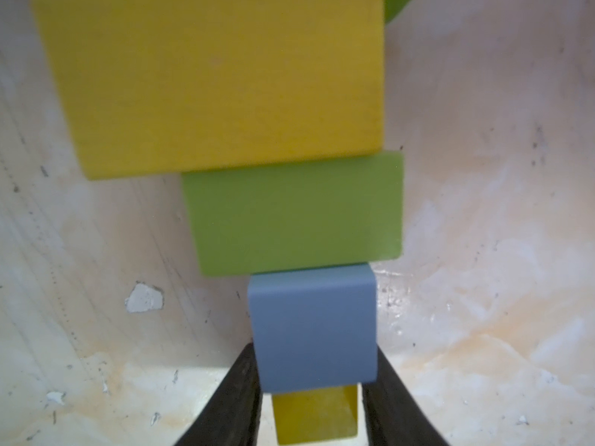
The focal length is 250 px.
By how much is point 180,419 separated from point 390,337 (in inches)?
3.62

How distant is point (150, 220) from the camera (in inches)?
3.26

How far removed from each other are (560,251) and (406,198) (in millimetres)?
65

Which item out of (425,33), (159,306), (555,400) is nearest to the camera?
(425,33)

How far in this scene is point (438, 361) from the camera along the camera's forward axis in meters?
0.10

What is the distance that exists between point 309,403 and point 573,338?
0.383 feet

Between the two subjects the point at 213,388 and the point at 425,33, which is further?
the point at 213,388

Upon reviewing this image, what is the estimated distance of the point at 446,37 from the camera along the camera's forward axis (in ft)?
0.23

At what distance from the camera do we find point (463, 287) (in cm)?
9.4

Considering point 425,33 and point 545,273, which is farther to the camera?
point 545,273

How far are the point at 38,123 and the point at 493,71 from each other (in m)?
0.13

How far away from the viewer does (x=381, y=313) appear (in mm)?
96

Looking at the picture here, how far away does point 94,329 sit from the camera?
9.4cm

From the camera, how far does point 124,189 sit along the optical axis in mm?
80

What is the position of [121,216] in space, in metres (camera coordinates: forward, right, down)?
(0.082, -0.056, -0.002)

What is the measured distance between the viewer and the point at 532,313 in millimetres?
99

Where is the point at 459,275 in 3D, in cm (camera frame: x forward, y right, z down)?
(9.3, 6.1, 1.8)

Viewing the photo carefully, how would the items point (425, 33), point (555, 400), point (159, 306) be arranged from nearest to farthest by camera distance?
point (425, 33) < point (159, 306) < point (555, 400)

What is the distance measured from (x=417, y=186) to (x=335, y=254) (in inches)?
1.65

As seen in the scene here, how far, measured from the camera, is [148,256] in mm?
86

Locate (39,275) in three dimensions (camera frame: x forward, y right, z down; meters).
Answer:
(0.087, -0.086, 0.016)

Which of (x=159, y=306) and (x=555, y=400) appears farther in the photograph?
(x=555, y=400)

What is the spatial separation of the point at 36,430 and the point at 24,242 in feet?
0.25
